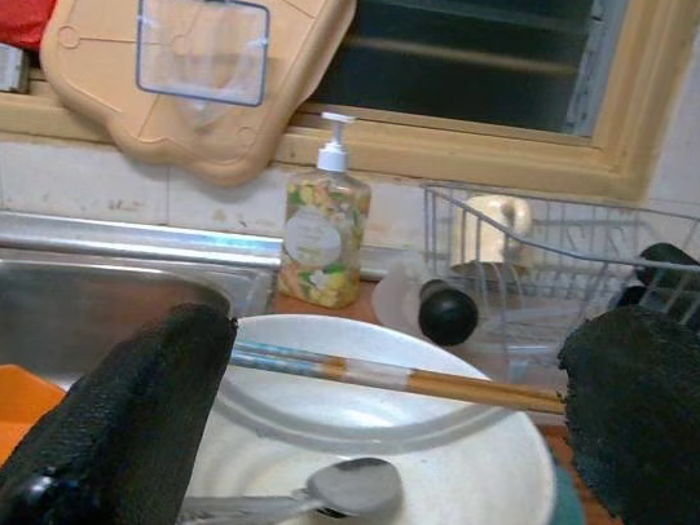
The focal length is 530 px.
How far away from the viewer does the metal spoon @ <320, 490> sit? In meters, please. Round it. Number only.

0.22

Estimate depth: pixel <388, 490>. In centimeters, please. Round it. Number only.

23

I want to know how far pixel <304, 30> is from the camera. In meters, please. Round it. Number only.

0.57

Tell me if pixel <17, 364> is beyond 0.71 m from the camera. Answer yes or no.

No

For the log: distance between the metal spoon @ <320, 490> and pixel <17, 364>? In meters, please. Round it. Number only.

0.45

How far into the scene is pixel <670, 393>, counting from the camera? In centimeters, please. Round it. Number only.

7

